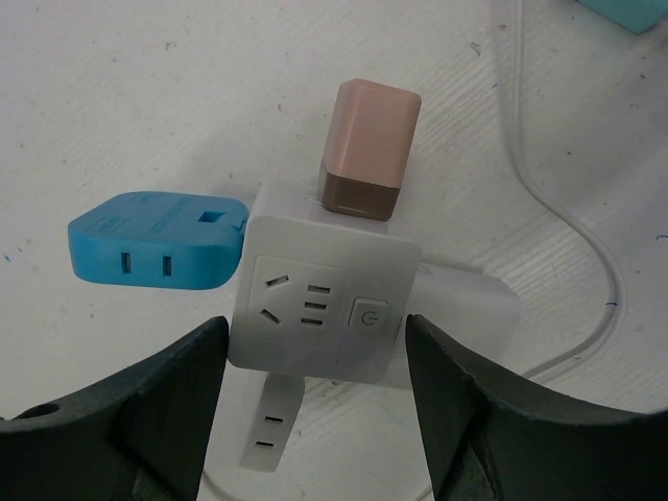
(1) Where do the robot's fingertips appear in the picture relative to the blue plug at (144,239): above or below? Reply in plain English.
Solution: In the picture, the robot's fingertips are below the blue plug at (144,239).
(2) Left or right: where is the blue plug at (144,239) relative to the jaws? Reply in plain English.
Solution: Left, that's it.
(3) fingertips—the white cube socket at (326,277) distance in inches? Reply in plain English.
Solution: 0.8 inches away.
